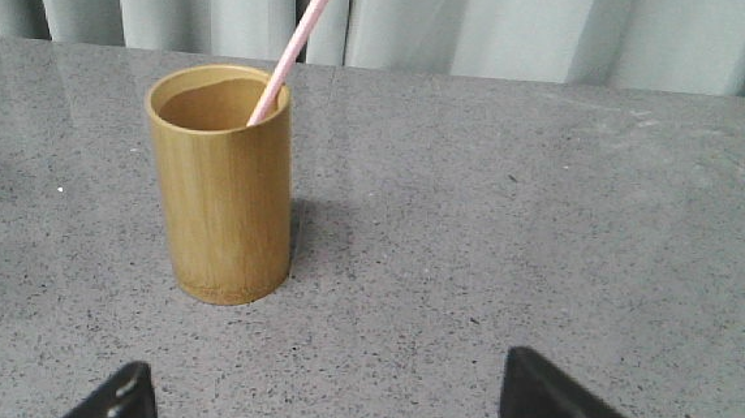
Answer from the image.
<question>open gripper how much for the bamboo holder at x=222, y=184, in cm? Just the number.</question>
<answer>7.5</answer>
